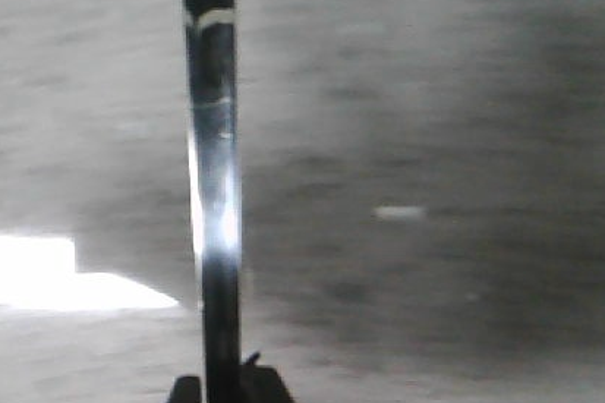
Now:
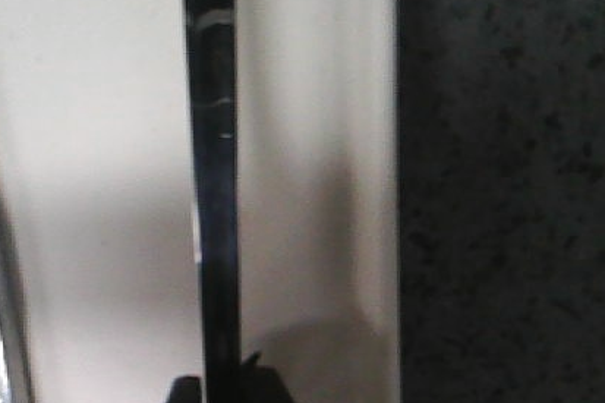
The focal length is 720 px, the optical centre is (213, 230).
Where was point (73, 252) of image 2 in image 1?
out of view
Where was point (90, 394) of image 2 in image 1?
out of view
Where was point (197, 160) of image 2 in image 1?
moved
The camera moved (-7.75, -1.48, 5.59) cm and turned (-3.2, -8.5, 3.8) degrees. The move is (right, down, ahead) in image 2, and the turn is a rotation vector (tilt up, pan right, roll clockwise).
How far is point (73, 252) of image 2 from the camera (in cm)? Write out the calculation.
Match in image 1: out of view, so can't triangulate
Estimated depth ≈ 13.1 cm
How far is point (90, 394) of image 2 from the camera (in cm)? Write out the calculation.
Match in image 1: out of view, so can't triangulate
Estimated depth ≈ 13.9 cm
